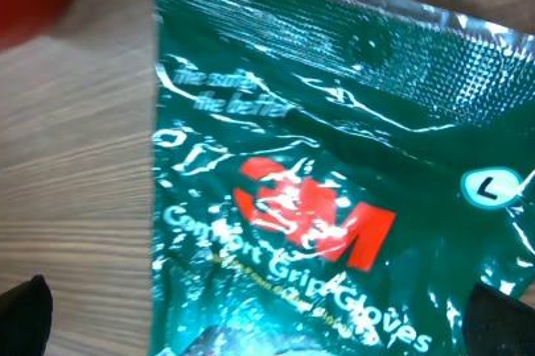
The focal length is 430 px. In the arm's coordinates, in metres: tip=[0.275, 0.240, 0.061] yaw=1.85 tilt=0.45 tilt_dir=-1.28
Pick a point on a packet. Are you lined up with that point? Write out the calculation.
Packet: at (395, 141)
Spot straight below the gripper: (332, 188)
Error right in the picture ≈ 0.017 m
Error up in the picture ≈ 0.019 m
Picture right, in the arm's axes = (cos(yaw), sin(yaw)) = (cos(1.85), sin(1.85)) = (-0.276, 0.961)
Picture up, in the arm's axes = (-sin(yaw), cos(yaw)) = (-0.961, -0.276)
Move = error right * picture right + error up * picture up = 0.017 * (-0.276, 0.961) + 0.019 * (-0.961, -0.276) = (-0.023, 0.011) m
New position = tip + move = (0.275, 0.240) + (-0.023, 0.011) = (0.252, 0.251) m
Length of the move = sqrt((-0.023)^2 + 0.011^2) = 0.025 m
Lined up (within 0.02 m)? 0.025 >= 0.02, so no
